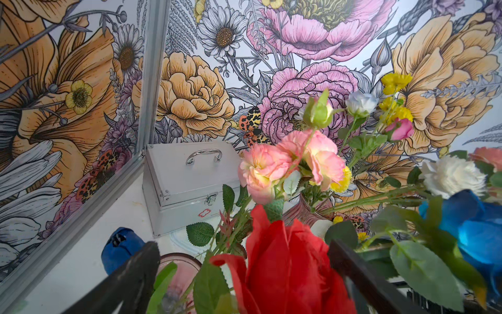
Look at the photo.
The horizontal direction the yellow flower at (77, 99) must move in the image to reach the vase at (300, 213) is right.
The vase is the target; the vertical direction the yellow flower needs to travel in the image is down.
